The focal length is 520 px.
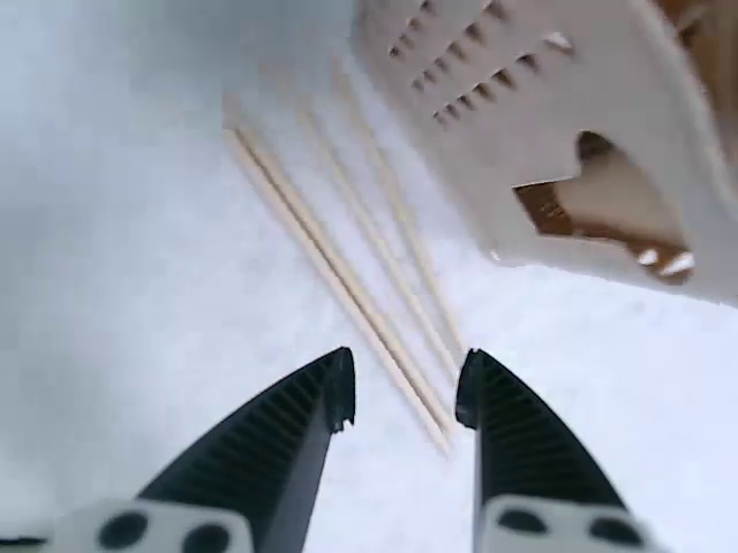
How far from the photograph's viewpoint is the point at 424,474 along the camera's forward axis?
0.292 meters

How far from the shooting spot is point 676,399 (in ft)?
1.063

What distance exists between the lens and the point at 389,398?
28.3 cm

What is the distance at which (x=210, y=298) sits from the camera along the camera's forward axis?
10.22 inches

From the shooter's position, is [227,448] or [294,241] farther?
[294,241]

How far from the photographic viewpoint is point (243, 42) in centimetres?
25.2

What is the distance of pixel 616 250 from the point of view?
7.11 inches

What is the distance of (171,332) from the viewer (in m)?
0.257

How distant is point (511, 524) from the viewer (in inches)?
2.97

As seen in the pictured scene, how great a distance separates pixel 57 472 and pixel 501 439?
0.789 ft

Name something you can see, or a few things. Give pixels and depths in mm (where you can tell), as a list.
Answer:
- basket [542,127]
- loose chopsticks [347,271]: 272 mm

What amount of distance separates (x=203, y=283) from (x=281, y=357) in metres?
0.054

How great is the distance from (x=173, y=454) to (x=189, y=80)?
0.601ft

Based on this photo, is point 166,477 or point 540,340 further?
point 540,340

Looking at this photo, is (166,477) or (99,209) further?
(99,209)

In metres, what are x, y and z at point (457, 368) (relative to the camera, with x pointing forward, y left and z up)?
(0.291, -0.052, -0.055)

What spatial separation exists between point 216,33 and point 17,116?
0.096 metres

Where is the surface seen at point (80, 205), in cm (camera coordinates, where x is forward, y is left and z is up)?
(24.3, 13.1, 2.9)
